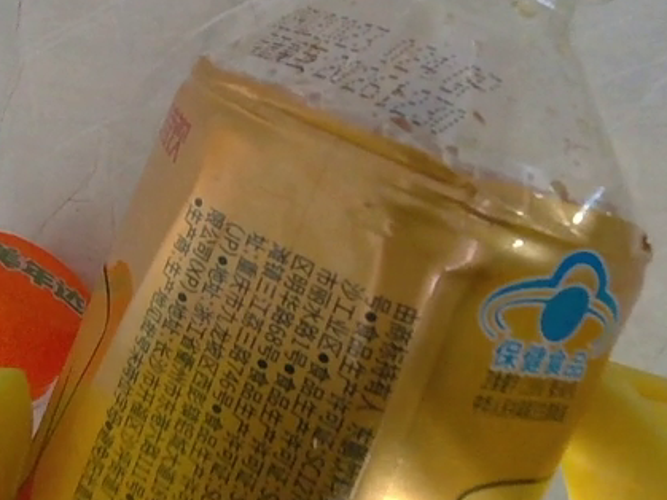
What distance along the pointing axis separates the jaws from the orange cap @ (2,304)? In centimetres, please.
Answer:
2cm
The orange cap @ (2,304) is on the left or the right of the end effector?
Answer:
Left
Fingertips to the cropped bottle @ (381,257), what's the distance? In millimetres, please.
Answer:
44mm
